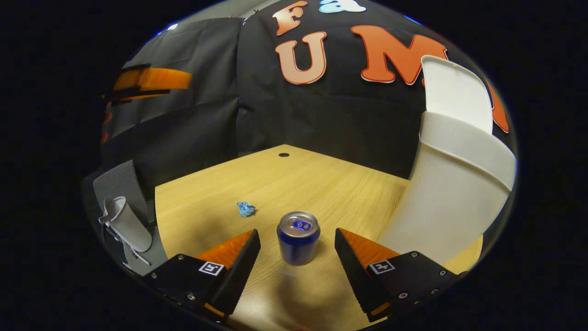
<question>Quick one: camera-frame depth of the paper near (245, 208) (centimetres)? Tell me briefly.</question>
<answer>It's roughly 33.7 cm from the lens.</answer>
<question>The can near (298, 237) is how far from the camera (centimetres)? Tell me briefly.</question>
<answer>16.6 cm or so.</answer>
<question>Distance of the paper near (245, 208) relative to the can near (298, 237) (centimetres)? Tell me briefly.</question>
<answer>Best guess: 21.2 cm.</answer>
